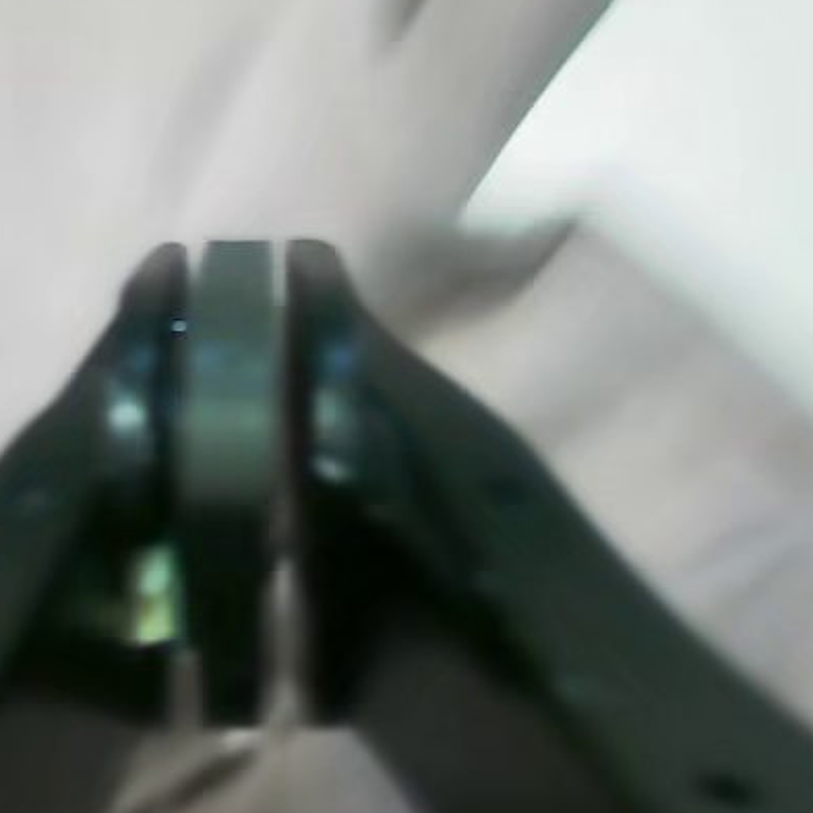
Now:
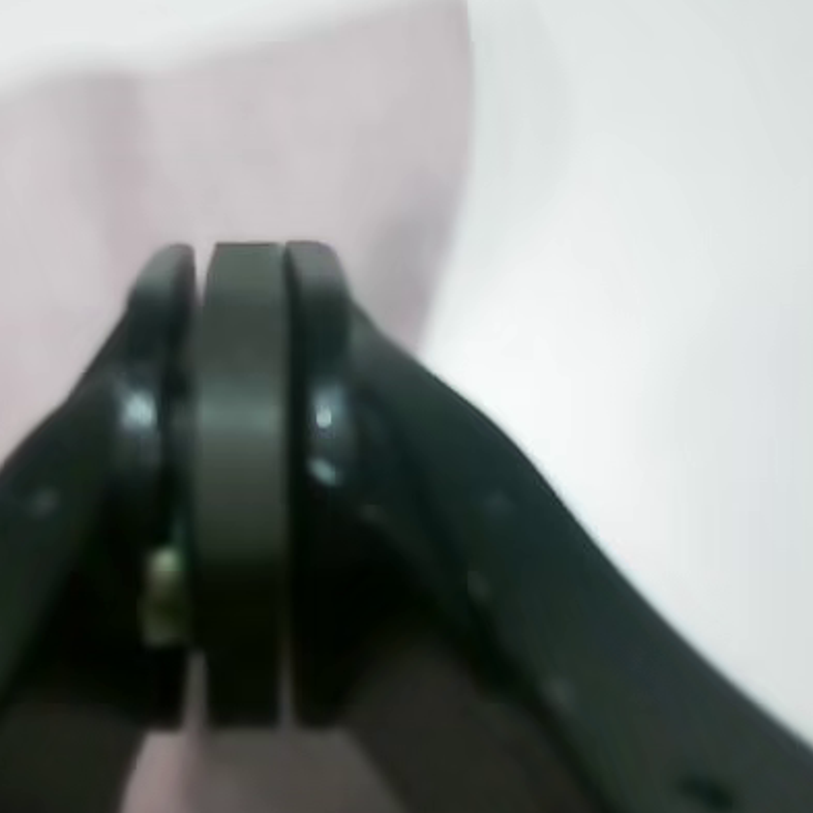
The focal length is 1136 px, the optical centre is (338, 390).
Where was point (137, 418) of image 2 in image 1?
on the gripper
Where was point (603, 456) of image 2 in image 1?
out of view
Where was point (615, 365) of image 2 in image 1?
out of view
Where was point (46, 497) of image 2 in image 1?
on the gripper
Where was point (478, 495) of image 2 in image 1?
on the gripper
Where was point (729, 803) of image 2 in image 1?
on the gripper
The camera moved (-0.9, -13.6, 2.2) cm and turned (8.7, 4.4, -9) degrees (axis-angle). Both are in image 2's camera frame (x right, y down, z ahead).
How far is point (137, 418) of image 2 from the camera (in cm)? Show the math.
Same point in image 1: it moves with the camera, so can't triangulate
Depth ≈ 9.0 cm
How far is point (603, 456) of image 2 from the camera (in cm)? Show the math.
Same point in image 1: out of view, so can't triangulate
Depth ≈ 17.8 cm
